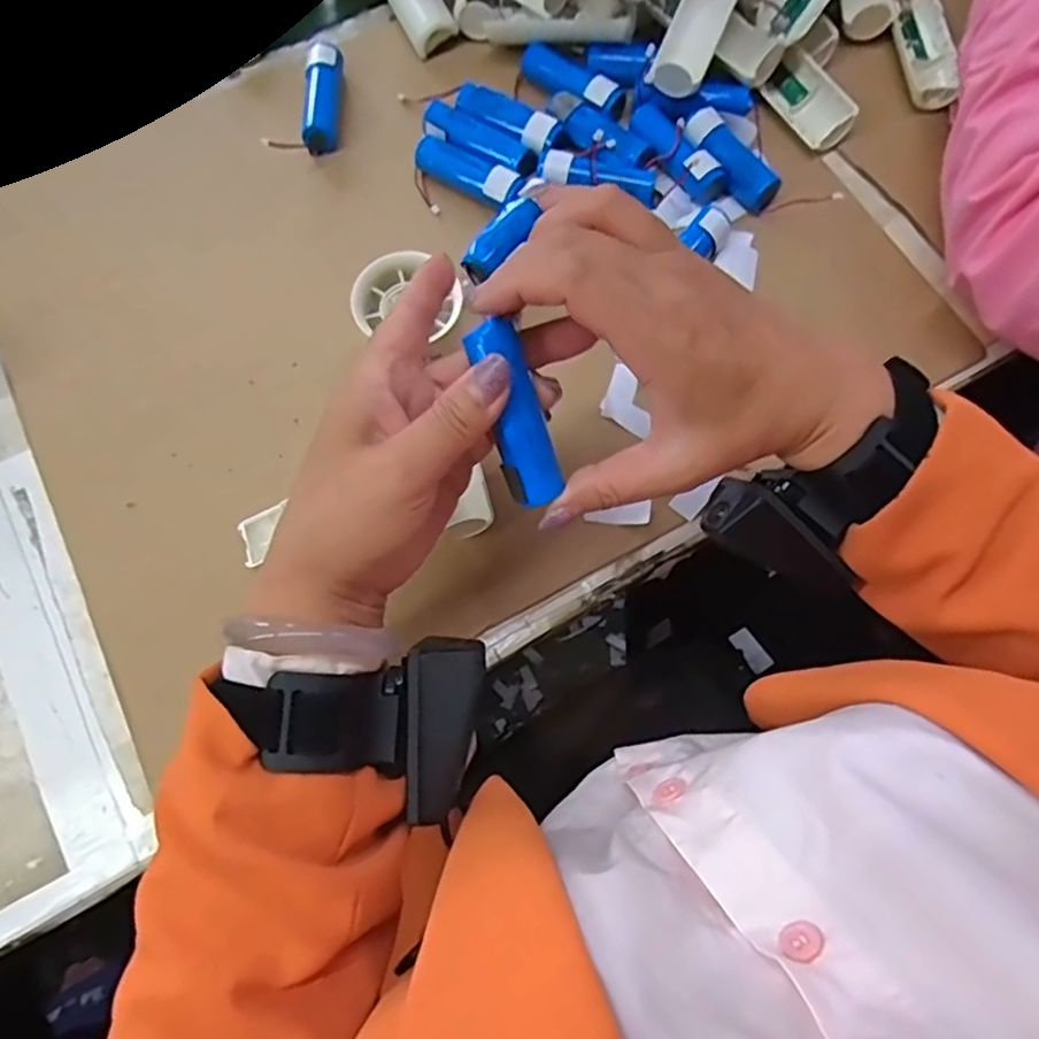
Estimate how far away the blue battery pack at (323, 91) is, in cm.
46.9
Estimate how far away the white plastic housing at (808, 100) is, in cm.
45.7
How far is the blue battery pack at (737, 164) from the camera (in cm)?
44.6
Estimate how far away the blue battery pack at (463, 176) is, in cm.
44.9
